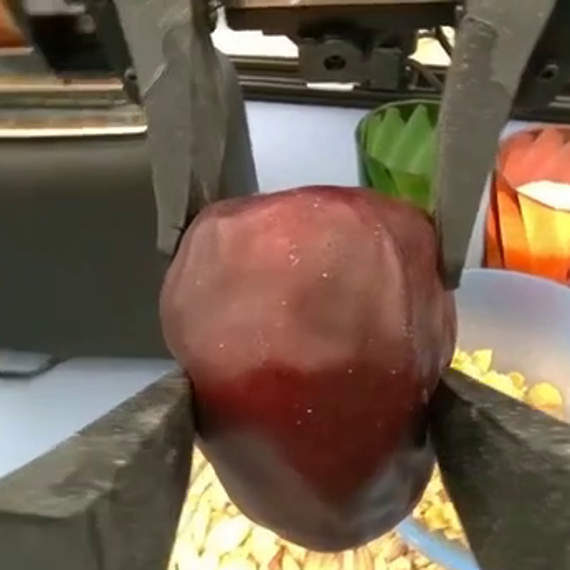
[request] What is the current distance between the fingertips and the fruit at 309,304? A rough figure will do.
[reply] 3cm
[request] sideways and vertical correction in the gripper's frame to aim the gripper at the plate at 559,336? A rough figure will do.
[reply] 15cm right, then 7cm down
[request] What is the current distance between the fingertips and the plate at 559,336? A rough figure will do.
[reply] 25cm
